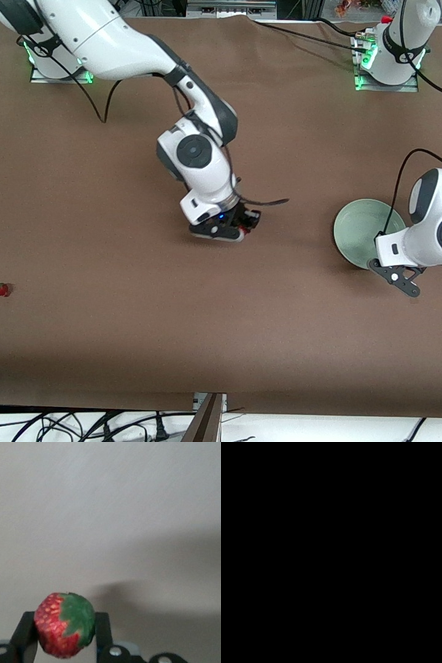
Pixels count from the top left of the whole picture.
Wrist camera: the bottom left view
- Tell me the width of the strawberry at column 64, row 624 in the real world. Reply in plain English.
- About 30 millimeters across.
- How far is the strawberry at column 64, row 624 from me, looking through this camera? Reply in plain English.
- The strawberry at column 64, row 624 sits about 139 millimeters away.
